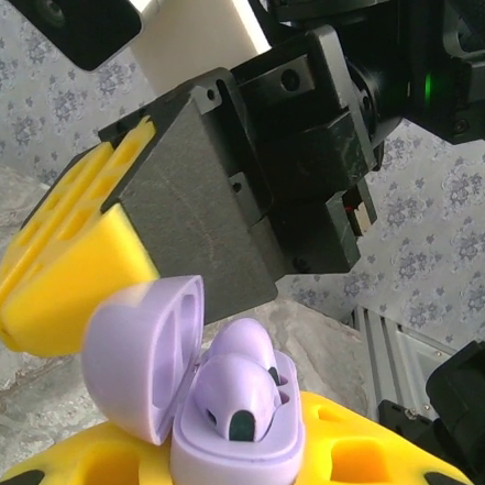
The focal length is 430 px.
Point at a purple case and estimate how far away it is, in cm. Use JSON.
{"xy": [146, 378], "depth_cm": 5.8}
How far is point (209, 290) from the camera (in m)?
0.11
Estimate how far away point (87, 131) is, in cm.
66.6
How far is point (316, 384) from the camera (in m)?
0.48
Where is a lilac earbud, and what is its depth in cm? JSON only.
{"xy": [237, 395], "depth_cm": 6.2}
